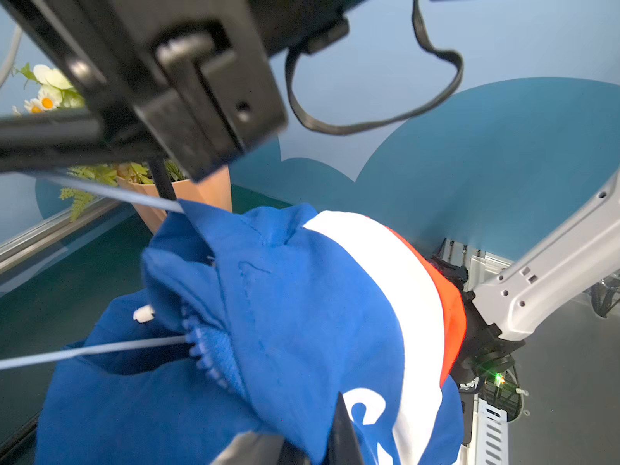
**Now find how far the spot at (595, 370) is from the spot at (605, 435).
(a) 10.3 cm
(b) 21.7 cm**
(a)

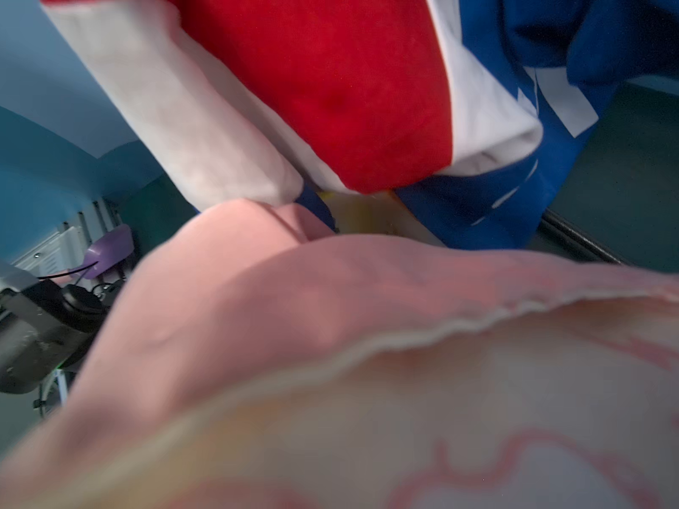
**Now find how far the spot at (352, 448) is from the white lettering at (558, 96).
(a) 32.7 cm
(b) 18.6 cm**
(a)

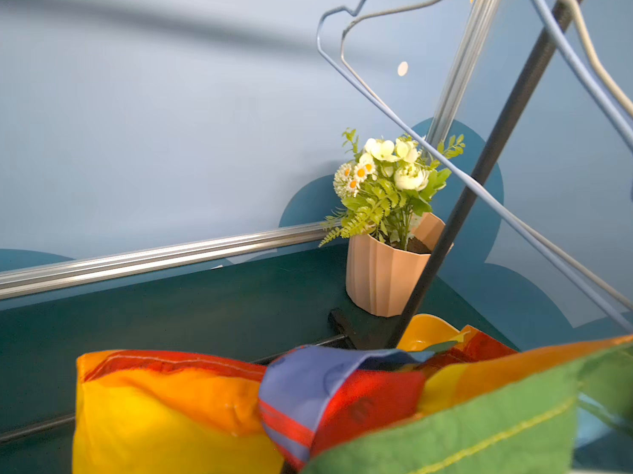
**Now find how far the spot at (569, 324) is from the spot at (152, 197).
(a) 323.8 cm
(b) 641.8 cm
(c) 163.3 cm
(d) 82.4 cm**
(d)

